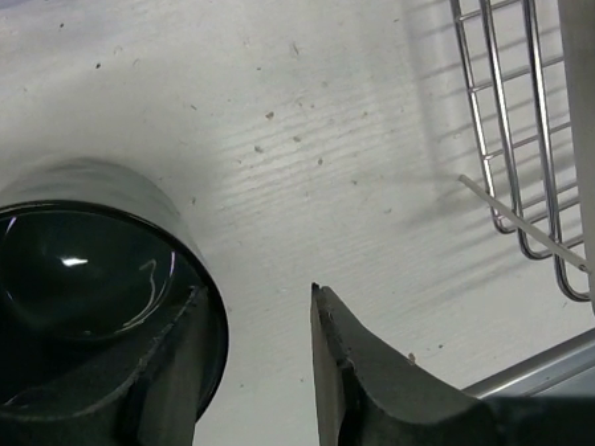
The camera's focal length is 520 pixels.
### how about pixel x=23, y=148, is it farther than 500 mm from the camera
no

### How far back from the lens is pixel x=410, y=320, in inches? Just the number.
11

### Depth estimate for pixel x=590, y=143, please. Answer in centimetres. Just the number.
15

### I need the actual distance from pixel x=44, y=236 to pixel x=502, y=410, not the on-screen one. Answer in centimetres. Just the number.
21

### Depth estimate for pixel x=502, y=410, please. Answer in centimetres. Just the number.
4

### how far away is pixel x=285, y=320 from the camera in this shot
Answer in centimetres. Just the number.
26

